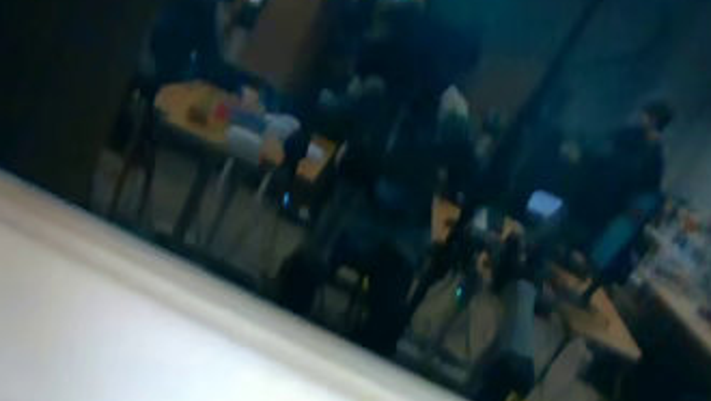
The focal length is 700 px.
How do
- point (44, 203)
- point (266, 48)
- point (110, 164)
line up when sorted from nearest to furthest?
point (44, 203), point (110, 164), point (266, 48)

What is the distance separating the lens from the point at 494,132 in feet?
2.97

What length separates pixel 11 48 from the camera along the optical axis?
2.527 feet

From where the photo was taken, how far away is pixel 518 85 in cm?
90.2

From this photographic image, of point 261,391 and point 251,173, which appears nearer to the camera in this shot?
point 261,391

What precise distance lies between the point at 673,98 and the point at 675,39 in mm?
67

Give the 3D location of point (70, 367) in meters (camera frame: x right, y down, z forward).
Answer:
(-0.308, 0.181, 0.708)

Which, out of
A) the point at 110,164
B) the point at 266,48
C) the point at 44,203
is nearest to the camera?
the point at 44,203

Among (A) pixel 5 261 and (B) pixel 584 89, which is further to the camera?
(B) pixel 584 89

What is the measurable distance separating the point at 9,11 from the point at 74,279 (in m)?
0.33

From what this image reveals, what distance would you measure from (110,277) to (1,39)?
32.3 cm

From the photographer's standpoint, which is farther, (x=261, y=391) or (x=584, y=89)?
(x=584, y=89)

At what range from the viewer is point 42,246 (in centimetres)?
67.6

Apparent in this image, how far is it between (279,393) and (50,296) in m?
0.26

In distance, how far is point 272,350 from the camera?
0.69m

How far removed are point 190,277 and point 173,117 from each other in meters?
0.28

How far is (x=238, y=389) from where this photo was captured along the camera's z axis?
27.61 inches

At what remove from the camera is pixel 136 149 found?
0.82 m

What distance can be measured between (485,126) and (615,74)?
156mm

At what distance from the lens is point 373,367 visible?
0.70 metres

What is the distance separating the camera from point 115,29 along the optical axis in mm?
794

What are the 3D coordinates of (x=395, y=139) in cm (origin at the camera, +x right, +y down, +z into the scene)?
(4.5, -7.5, 90.2)

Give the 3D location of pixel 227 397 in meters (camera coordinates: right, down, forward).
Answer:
(-0.133, 0.205, 0.705)
